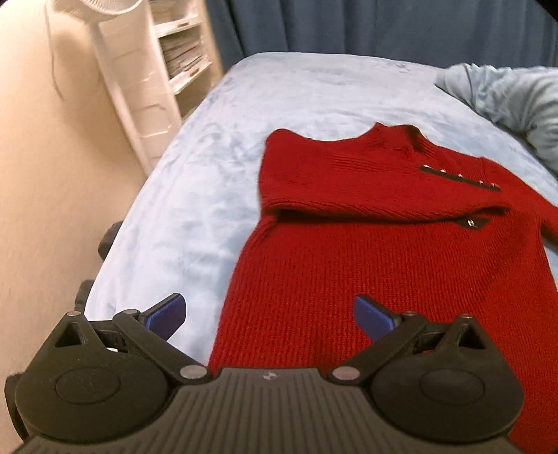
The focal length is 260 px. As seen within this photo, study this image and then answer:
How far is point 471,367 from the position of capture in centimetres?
5.0

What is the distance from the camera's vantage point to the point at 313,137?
0.48 m

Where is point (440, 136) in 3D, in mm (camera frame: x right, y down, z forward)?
(391, -224, 473)

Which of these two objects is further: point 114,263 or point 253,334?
point 114,263

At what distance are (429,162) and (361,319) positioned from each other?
37.8cm

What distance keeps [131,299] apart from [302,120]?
484mm

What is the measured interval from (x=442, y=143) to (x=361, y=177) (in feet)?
0.97

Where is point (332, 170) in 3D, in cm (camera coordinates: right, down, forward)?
(9.0, -9.3, 36.2)

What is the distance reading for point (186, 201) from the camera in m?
0.39

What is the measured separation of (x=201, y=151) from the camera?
474 mm

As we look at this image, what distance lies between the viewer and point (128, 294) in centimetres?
29.0

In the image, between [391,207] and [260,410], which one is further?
[391,207]

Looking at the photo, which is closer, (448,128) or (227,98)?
(448,128)

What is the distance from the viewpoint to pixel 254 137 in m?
0.50

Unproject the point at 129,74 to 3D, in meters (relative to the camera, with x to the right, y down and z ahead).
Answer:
(-0.504, -0.567, 0.695)

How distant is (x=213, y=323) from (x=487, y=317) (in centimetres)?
31.8

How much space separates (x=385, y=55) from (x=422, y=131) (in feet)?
2.65

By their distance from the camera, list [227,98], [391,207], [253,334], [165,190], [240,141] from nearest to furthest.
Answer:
1. [253,334]
2. [391,207]
3. [165,190]
4. [240,141]
5. [227,98]

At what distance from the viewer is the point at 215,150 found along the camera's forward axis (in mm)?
472

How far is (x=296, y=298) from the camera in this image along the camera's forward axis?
10.32 inches

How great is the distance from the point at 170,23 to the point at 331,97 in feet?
2.25

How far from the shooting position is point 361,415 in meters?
0.04

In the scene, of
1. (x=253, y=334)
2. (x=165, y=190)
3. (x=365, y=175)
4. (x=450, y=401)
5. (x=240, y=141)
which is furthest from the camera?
(x=240, y=141)
